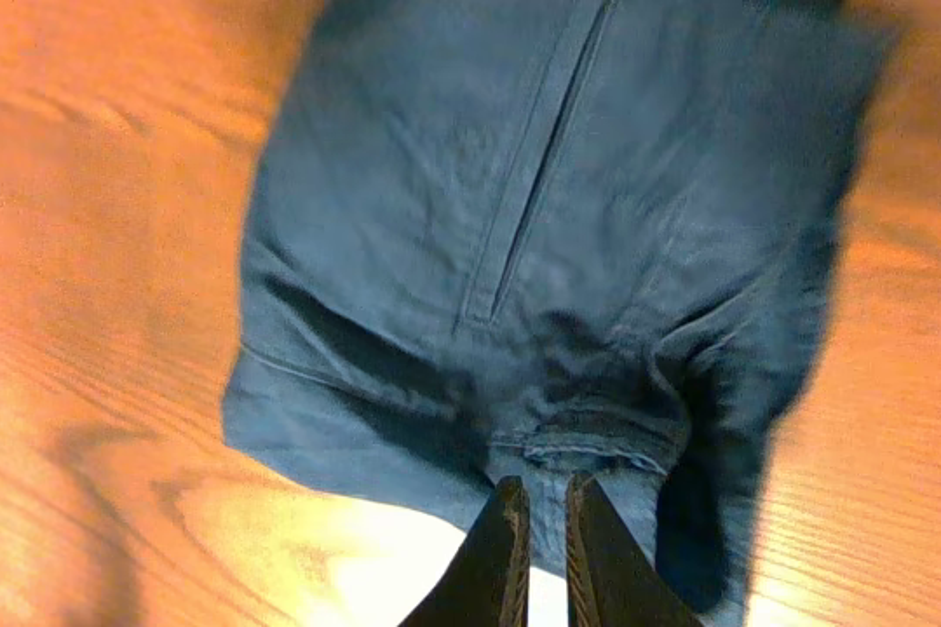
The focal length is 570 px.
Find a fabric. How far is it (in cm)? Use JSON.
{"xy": [556, 166], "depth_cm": 26.1}
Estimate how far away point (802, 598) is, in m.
0.238
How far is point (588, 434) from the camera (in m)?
0.256
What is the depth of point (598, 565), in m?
0.067
